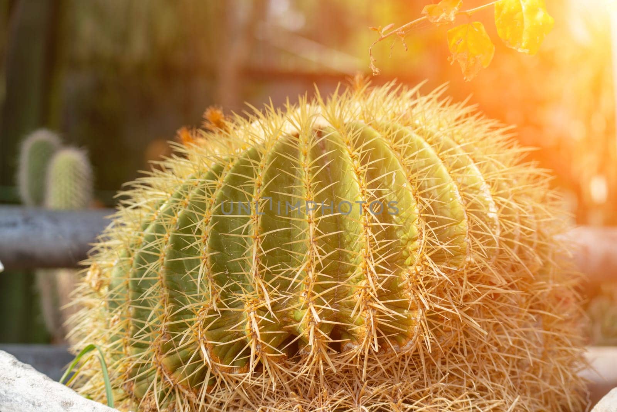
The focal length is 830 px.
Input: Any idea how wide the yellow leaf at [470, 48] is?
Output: 50 mm
